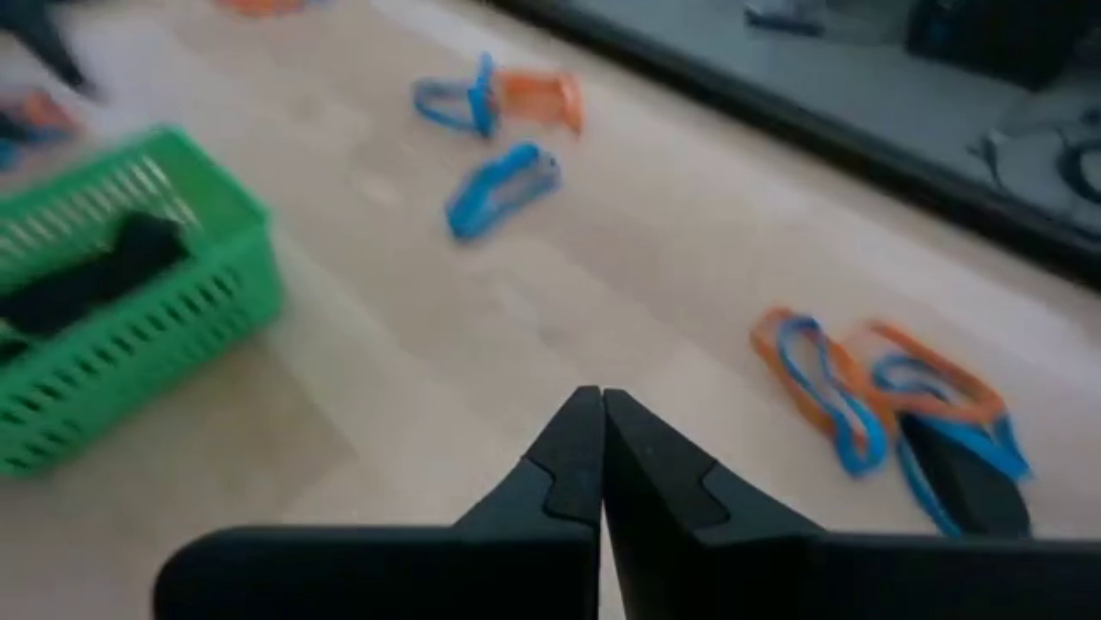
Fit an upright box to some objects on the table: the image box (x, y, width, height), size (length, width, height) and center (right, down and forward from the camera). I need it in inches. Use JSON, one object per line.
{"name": "orange and blue strap", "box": [855, 320, 151, 105], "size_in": [2.2, 1.2, 0.8], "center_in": [5.9, 1.3, 8.8]}

